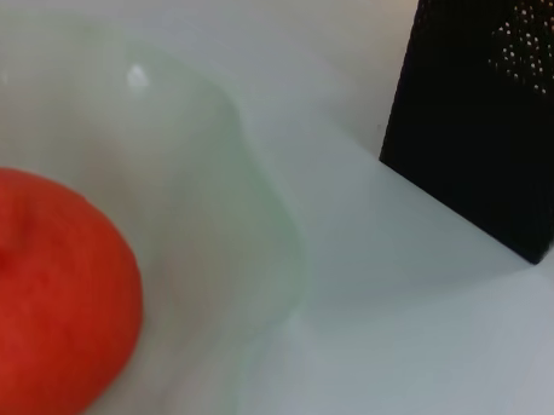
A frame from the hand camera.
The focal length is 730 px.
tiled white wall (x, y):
Not in view
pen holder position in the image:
(518,90)
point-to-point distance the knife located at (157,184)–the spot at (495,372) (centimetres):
No knife in view
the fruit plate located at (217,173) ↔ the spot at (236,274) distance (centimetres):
4
